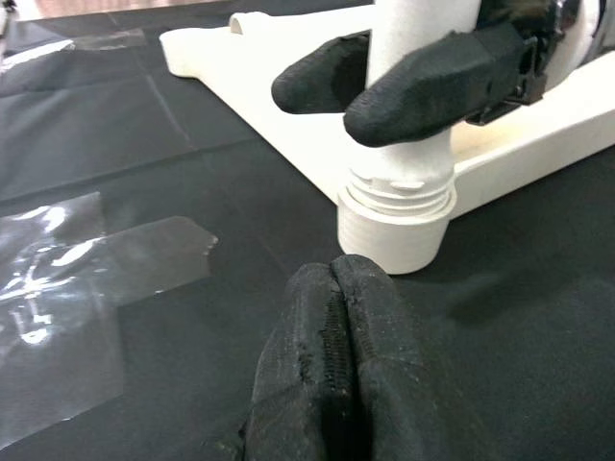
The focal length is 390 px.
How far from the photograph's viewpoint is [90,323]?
7.21 inches

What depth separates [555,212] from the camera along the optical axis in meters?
0.249

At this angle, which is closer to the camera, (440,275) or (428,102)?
(428,102)

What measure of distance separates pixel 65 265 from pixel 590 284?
27.7 cm

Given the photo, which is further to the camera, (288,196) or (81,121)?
(81,121)

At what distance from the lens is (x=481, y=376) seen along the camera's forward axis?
0.165 m

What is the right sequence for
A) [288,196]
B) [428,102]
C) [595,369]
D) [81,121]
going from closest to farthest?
1. [428,102]
2. [595,369]
3. [288,196]
4. [81,121]

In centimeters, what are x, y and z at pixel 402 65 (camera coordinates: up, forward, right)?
(4.8, 11.4, 2.7)

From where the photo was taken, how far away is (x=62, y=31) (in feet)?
1.723

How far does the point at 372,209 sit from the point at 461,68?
0.237 feet

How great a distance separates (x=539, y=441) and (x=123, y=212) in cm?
24.4

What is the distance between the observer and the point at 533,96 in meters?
0.153

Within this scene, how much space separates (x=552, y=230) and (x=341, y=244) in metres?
0.132

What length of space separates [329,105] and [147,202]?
0.464 ft

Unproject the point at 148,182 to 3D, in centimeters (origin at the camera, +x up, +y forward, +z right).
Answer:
(3.2, 27.1, -11.2)

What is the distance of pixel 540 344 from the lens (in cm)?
17.7

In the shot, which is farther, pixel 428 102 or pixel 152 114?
pixel 152 114

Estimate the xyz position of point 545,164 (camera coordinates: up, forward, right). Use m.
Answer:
(0.041, 0.248, 0.148)

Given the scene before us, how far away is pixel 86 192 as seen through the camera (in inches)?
10.30

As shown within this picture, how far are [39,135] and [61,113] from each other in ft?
0.136

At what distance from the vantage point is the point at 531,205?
25.5 cm

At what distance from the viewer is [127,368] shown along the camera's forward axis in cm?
16.7

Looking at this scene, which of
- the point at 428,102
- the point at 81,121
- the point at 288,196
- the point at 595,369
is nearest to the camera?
the point at 428,102
